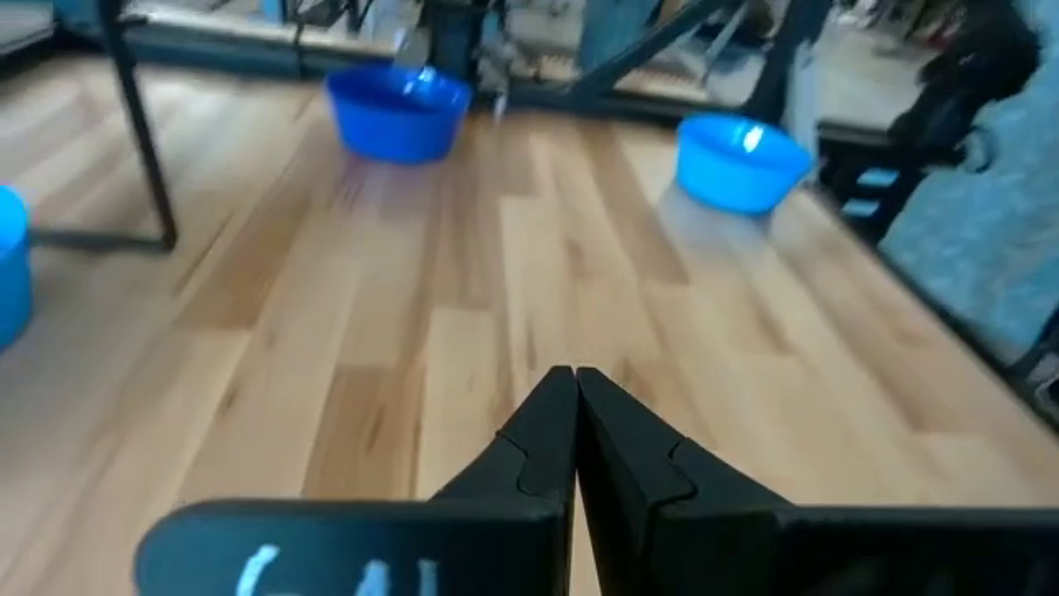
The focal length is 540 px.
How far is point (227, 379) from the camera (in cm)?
24.3
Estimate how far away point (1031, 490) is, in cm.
27.5
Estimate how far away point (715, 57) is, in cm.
307.9
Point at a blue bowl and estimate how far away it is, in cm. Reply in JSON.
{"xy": [427, 96], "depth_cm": 49.0}
